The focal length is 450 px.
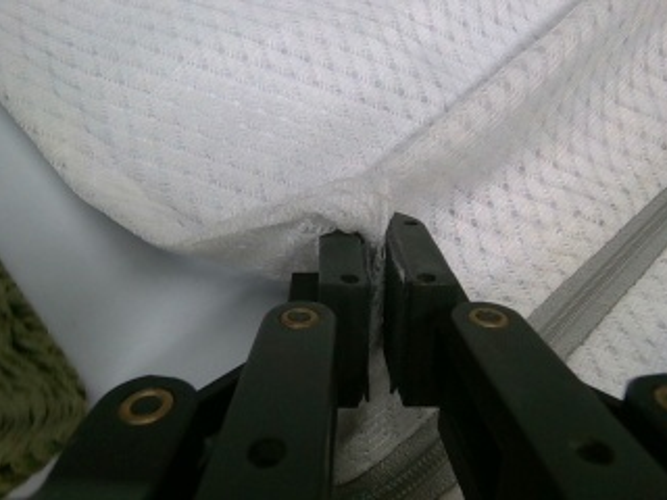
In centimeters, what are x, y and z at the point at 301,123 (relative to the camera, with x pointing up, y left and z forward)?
(3.4, 0.9, 12.3)

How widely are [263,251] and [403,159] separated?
0.155 ft

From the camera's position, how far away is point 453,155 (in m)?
0.124

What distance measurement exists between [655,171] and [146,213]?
15.0 centimetres

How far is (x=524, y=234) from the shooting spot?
0.122m

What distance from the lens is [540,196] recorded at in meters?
0.128

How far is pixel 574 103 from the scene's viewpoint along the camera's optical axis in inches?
5.53

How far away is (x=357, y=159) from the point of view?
121 mm

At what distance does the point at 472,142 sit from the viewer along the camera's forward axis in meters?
0.126

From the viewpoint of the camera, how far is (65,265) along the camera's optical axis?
0.108 meters

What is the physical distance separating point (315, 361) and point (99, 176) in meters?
0.088

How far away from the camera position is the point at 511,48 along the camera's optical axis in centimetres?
14.1

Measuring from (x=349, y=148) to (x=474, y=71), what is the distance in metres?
0.050

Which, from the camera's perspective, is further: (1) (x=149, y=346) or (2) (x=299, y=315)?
(1) (x=149, y=346)

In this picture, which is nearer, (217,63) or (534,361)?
(534,361)

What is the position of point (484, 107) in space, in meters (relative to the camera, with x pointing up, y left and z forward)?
(0.041, -0.044, 0.129)

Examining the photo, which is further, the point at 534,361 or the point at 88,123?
the point at 88,123

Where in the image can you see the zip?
[647,251]
